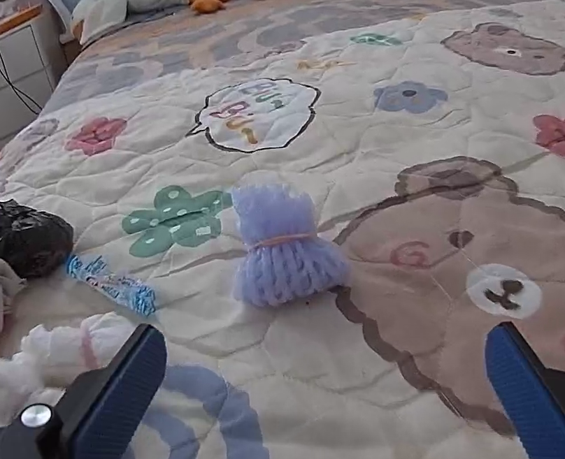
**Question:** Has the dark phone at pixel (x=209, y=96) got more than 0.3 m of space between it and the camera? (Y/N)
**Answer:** I can't see the dark phone here.

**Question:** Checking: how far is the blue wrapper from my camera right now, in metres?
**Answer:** Close to 0.284 m.

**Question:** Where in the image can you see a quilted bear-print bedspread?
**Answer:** (x=466, y=453)

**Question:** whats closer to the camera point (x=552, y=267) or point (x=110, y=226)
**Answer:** Pretty sure it's point (x=552, y=267).

